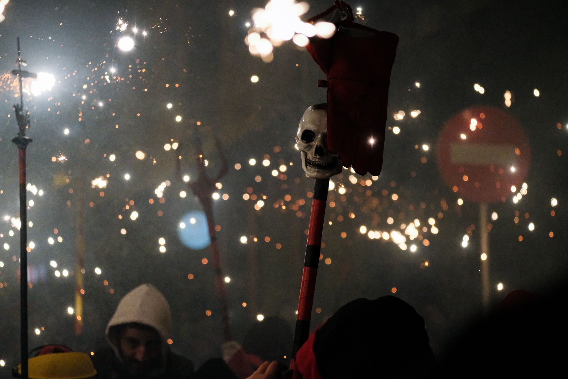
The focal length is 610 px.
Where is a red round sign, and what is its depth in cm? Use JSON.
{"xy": [484, 154], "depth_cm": 381.6}
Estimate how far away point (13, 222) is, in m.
3.979
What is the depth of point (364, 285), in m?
3.651
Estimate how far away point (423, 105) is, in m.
3.748
